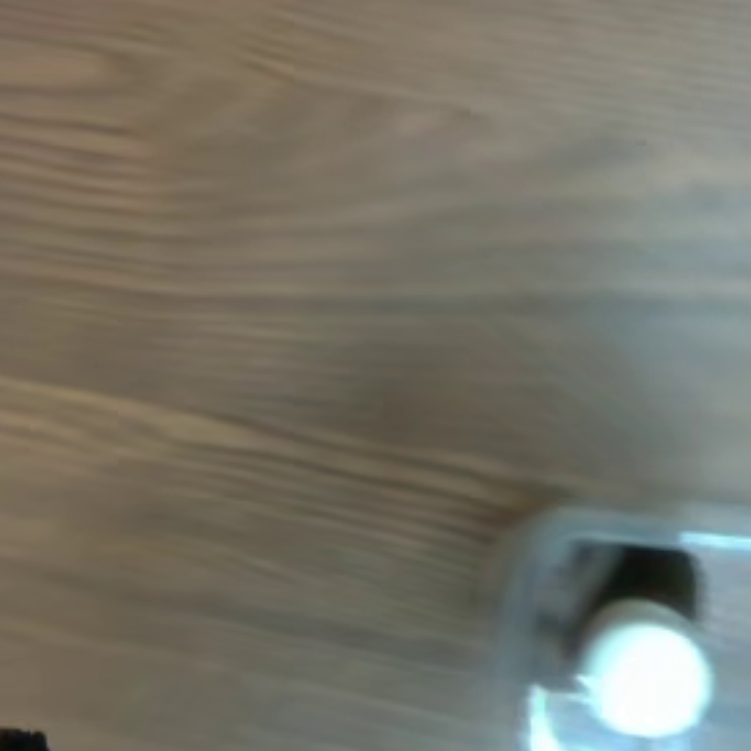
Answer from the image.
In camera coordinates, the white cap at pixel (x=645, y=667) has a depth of 22 cm.
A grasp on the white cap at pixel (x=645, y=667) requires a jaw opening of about 3 cm.
